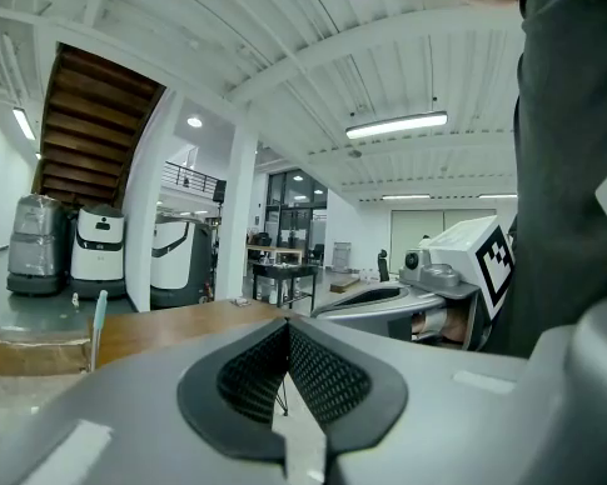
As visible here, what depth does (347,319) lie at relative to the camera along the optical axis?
0.134 metres

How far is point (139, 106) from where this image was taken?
4.363 ft

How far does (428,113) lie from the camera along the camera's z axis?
1506mm

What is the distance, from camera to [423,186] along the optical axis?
4.021m

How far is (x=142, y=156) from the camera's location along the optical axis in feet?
5.732

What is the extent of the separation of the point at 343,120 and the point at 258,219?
4.455m

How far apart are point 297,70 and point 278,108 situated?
854 mm

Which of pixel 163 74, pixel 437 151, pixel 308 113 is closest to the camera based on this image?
pixel 163 74

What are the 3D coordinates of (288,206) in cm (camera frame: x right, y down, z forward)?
(-49.4, -119.7, 619.6)

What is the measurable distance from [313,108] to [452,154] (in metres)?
2.594

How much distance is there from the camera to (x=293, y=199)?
6112 mm

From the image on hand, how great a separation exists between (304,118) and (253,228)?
4339mm

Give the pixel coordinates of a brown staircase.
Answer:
(89, 125)

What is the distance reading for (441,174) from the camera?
354.3 centimetres

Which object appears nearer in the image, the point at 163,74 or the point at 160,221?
the point at 163,74

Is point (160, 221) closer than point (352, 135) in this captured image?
Yes

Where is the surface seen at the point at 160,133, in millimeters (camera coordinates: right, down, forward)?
(-1416, -1088, 1388)

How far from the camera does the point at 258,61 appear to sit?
132.1 centimetres
